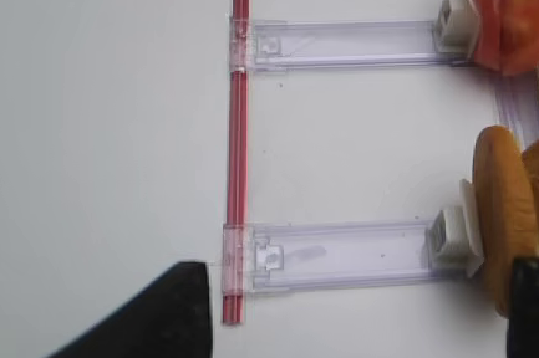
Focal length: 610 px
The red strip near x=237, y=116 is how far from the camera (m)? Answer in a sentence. The red strip near x=237, y=116 is at a depth of 0.371 metres.
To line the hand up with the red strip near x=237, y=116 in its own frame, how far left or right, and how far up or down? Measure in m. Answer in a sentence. The alignment correction needed for the red strip near x=237, y=116 in the tool frame is 0.071 metres left and 0.040 metres down.
